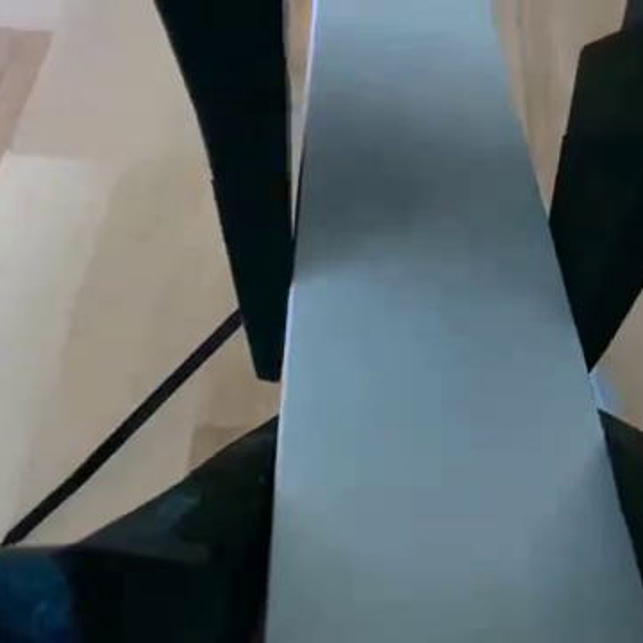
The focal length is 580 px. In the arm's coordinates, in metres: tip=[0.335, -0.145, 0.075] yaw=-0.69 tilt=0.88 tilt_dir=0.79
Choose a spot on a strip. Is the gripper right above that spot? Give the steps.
Strip: at (420, 322)
Where the gripper would land: (442, 427)
Offset right in the picture: about -0.008 m
Offset up in the picture: about 0.008 m
Picture right, in the arm's axes = (cos(yaw), sin(yaw)) = (cos(-0.69), sin(-0.69)) = (0.771, -0.637)
Picture up, in the arm's axes = (-sin(yaw), cos(yaw)) = (0.637, 0.771)
Move = offset right * picture right + offset up * picture up = -0.008 * (0.771, -0.637) + 0.008 * (0.637, 0.771) = (-0.001, 0.011) m
Goal = tip + move = (0.335, -0.145) + (-0.001, 0.011) = (0.334, -0.134) m
Length of the move = sqrt((-0.001)^2 + 0.011^2) = 0.011 m
Lined up (within 0.02 m)? 0.011 < 0.02, so yes
